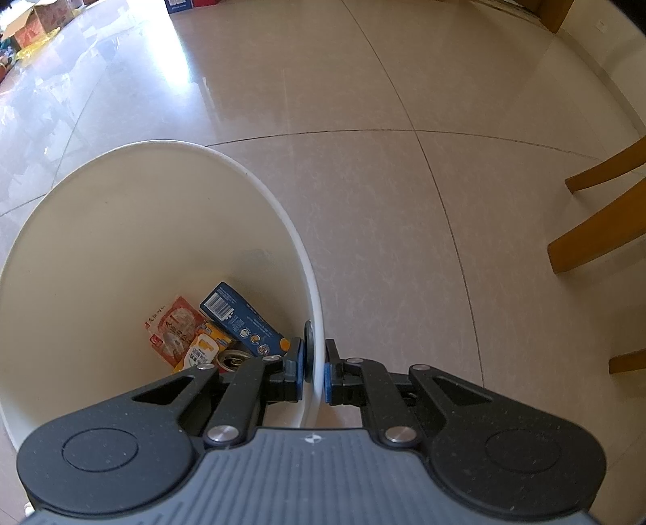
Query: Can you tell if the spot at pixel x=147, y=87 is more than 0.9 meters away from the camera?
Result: No
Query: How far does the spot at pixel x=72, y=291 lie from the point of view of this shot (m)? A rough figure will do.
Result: 0.18 meters
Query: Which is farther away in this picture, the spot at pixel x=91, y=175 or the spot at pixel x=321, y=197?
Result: The spot at pixel x=321, y=197
